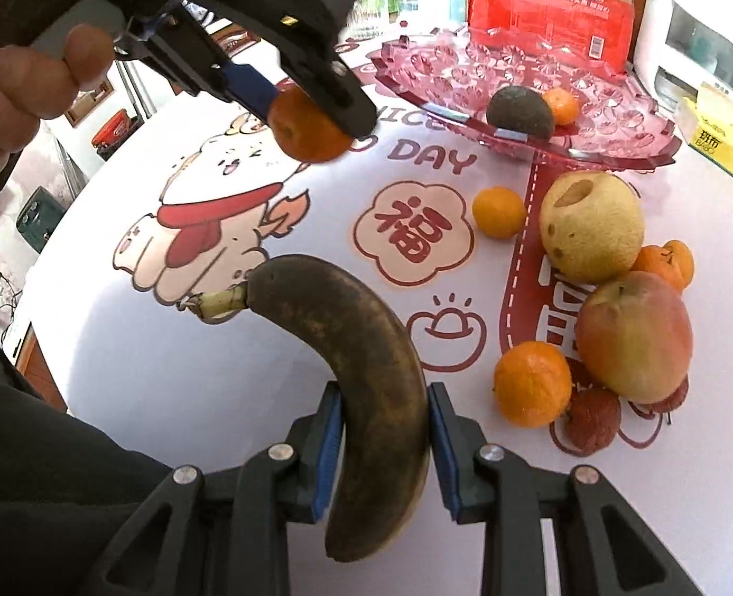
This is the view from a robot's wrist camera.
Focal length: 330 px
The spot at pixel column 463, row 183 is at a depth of 9 inches.
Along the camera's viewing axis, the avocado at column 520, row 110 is 8 inches out.
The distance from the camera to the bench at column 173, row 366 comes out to 7 inches.
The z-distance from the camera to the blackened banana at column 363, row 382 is 4 inches.
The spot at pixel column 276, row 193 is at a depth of 10 inches.
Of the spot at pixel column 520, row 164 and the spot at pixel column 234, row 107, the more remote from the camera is the spot at pixel column 234, row 107.
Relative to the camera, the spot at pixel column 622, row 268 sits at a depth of 5 inches.
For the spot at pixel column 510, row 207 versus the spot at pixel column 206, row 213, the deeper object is the spot at pixel column 206, row 213.
